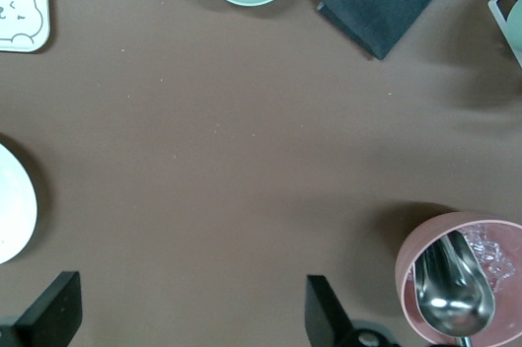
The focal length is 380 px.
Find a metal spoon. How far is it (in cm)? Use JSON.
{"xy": [454, 295], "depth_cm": 51.8}
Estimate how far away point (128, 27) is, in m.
0.516
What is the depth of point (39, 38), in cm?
51.9
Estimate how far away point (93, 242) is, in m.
0.602
